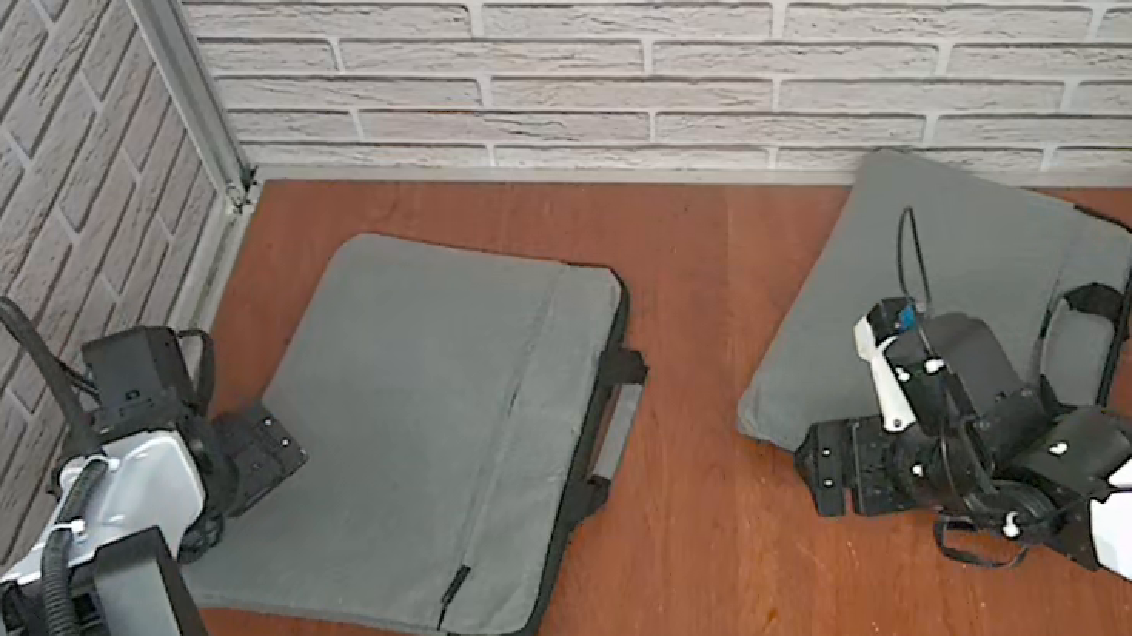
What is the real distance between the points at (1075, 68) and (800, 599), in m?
0.625
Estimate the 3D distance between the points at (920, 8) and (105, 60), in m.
0.771
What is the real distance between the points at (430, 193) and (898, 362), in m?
0.712
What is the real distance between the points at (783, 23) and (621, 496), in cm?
49.7
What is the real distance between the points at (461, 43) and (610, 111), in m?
0.173
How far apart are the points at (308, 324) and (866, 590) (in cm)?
57.8
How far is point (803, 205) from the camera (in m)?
1.209
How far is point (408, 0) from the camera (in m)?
1.103
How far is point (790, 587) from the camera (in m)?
0.936
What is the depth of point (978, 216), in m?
1.173
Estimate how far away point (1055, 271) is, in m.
1.104
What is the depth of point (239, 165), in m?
1.240
